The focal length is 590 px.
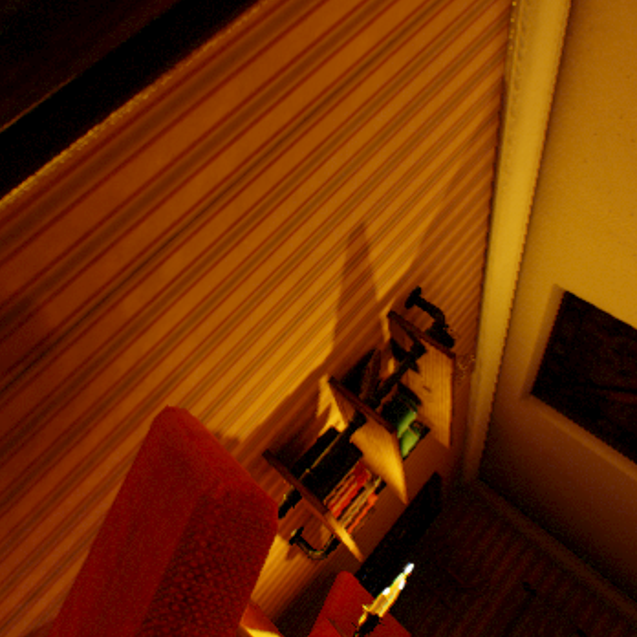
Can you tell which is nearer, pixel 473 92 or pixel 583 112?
pixel 473 92

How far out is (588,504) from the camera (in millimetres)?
6155

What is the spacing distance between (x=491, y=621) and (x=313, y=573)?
13.2 ft

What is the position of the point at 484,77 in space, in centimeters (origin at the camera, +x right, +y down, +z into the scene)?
(65, -96, 222)

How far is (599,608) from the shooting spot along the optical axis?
7557 millimetres

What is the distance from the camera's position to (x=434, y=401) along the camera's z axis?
3.34 metres

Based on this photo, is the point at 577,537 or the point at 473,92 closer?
the point at 473,92

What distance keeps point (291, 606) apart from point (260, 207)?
392 centimetres

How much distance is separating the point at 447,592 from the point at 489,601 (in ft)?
1.63

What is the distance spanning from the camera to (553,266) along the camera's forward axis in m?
3.52

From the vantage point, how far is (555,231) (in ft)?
10.7

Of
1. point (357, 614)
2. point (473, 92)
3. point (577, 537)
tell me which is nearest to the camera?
point (473, 92)

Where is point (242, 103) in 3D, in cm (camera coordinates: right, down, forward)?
(-18, -52, 135)

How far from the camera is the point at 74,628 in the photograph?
1256 mm

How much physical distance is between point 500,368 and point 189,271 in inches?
162

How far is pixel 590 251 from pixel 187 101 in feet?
8.65

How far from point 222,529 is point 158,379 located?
0.96 metres

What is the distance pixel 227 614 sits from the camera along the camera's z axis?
85cm

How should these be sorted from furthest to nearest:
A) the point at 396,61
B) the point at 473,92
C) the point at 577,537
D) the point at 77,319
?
1. the point at 577,537
2. the point at 473,92
3. the point at 396,61
4. the point at 77,319

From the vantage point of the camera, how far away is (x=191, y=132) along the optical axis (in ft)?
4.20

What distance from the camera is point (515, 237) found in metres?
3.43

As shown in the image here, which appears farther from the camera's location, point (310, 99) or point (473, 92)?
point (473, 92)

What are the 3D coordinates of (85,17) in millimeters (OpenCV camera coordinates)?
(-218, -282, 504)
